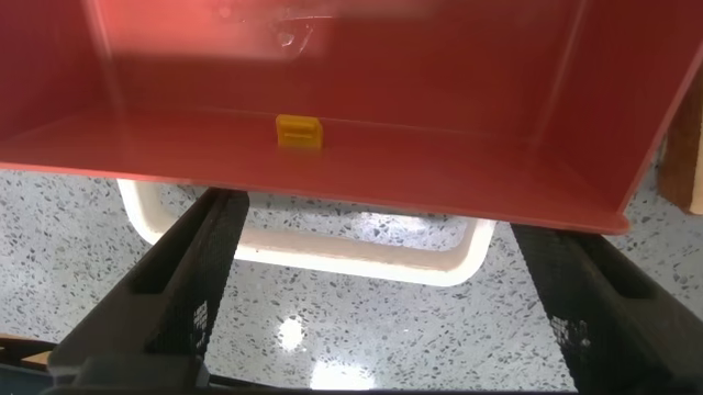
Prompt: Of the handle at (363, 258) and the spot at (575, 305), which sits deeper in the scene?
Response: handle at (363, 258)

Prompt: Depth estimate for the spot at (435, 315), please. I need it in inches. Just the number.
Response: 8.0

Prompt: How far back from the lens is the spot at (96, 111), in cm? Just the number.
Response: 14.1

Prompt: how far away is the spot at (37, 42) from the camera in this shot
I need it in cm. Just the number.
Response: 11.8

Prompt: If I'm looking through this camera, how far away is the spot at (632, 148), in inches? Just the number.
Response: 3.6

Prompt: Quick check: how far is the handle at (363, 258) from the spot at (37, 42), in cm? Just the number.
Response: 14.5

